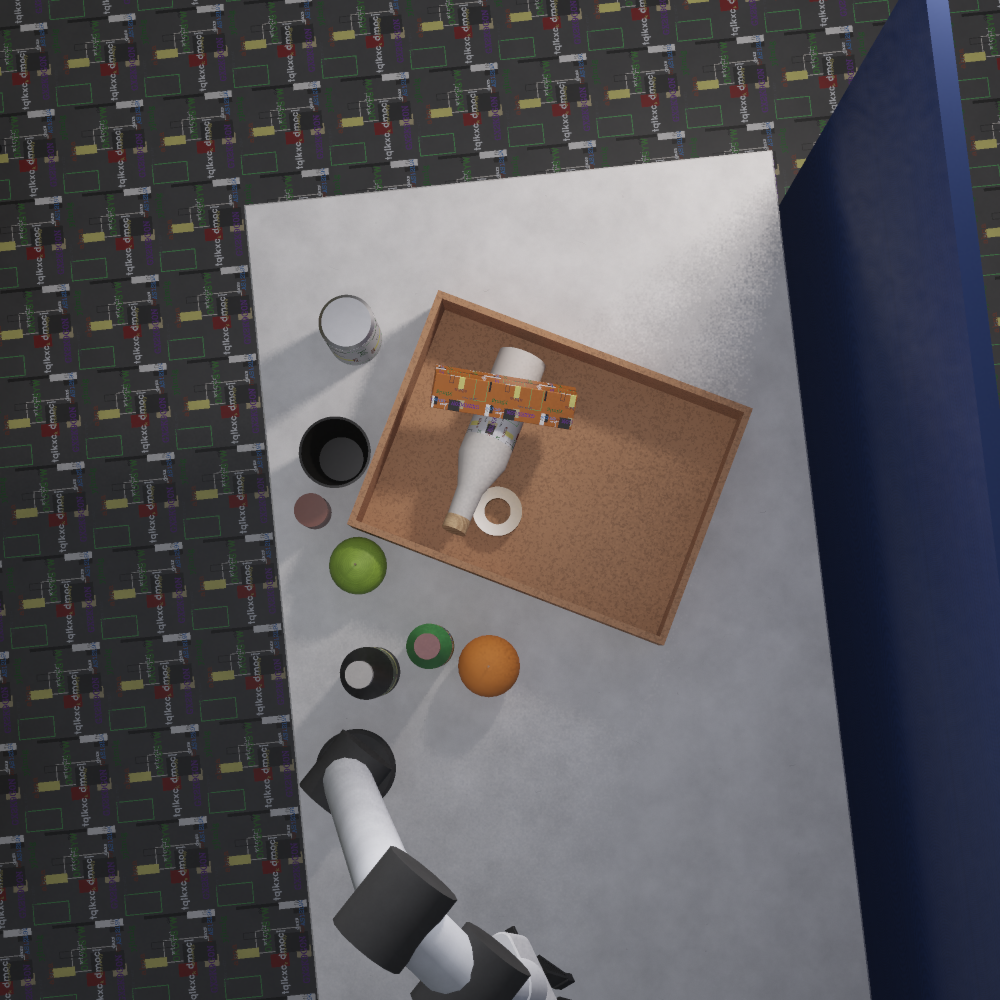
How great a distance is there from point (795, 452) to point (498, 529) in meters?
0.376

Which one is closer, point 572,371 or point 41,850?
point 572,371

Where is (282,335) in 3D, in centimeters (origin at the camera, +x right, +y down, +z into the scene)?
(-26.9, -20.3, 224.1)

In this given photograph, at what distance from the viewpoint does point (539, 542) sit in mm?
2213

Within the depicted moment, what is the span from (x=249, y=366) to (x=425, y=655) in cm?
117.8

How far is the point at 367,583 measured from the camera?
7.088 feet

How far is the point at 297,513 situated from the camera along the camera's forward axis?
217.7cm

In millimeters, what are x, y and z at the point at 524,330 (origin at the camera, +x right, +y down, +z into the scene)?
(29, -202, 2169)

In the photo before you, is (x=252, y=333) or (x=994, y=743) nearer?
(x=994, y=743)

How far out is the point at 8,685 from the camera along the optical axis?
3090 millimetres

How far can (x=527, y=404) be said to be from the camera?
6.986ft

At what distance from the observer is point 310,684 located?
7.238 ft

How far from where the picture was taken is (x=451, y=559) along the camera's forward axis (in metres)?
2.141

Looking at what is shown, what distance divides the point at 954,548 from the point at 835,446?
0.590m

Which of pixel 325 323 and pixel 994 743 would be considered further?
pixel 325 323

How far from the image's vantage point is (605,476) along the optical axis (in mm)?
2219

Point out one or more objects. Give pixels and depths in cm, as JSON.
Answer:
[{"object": "bottle", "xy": [369, 672], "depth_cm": 197.6}, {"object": "cylinder", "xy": [312, 511], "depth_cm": 217.7}]

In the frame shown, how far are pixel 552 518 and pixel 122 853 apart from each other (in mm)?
1242
